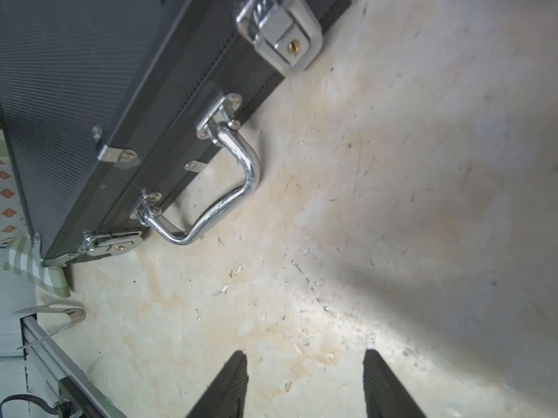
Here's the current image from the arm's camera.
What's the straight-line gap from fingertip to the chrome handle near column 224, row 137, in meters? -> About 0.109 m from the chrome handle near column 224, row 137.
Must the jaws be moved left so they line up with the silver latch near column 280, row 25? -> yes
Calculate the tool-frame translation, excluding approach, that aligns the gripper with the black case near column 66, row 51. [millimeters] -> You'd move 150 mm to the left and 109 mm up.
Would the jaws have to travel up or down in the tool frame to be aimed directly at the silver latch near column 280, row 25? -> Go up.
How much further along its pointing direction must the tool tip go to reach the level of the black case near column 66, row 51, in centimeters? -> Something like 10.8 cm.
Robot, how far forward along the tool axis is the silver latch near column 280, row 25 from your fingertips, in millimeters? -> 54 mm from the fingertips.
